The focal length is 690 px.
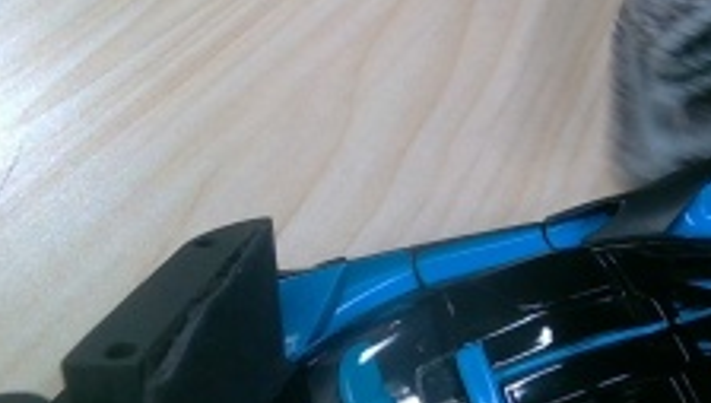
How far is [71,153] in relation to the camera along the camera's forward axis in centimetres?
16.6

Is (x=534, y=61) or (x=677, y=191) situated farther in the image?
(x=534, y=61)

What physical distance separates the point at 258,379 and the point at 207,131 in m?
0.09

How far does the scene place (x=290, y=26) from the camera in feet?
0.64

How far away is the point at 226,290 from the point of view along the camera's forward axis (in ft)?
0.26

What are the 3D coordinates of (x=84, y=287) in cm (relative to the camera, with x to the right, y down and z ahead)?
(-5.2, 1.7, 14.3)

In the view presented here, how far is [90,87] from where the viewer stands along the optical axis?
0.590 feet

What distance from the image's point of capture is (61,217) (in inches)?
6.08

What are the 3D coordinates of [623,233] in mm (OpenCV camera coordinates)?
(48, 6, 117)

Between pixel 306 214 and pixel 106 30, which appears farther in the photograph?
pixel 106 30

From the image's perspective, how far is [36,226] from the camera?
0.502 feet

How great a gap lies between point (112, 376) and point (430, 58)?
137mm

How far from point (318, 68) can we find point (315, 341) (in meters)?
0.10

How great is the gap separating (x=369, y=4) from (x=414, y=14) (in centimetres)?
1.3

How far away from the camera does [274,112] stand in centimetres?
17.3

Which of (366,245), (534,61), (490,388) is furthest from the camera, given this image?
(534,61)

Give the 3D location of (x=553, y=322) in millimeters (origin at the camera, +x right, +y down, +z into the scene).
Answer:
(30, 18, 102)

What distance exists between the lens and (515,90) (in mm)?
178

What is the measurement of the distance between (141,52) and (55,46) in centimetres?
2.1

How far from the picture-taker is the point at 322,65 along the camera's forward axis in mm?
184

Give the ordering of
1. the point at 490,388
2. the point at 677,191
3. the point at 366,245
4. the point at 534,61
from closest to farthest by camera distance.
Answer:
the point at 490,388, the point at 677,191, the point at 366,245, the point at 534,61

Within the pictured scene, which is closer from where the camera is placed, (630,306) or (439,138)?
(630,306)
